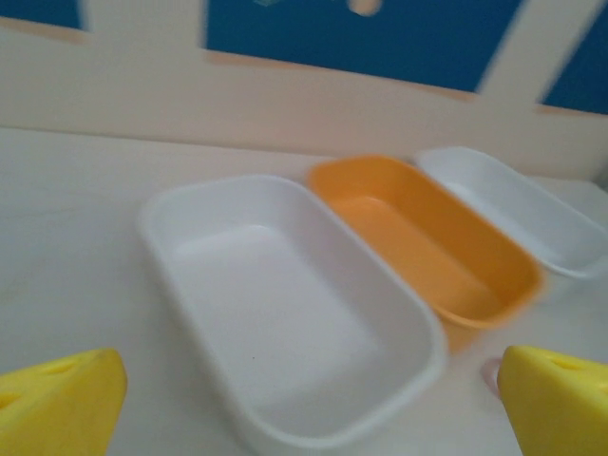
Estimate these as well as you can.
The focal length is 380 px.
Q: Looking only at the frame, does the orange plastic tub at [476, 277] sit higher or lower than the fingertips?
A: higher
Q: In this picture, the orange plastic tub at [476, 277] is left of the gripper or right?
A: right
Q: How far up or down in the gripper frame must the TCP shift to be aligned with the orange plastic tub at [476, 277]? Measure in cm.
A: 16.0 centimeters down
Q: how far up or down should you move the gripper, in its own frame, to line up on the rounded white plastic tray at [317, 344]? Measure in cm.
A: 15.2 centimeters down
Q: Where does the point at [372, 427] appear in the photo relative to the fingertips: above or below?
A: below
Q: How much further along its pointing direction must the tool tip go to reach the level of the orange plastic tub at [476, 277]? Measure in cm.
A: 28.5 centimeters
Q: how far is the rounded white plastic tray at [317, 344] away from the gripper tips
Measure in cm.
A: 22.9 centimeters
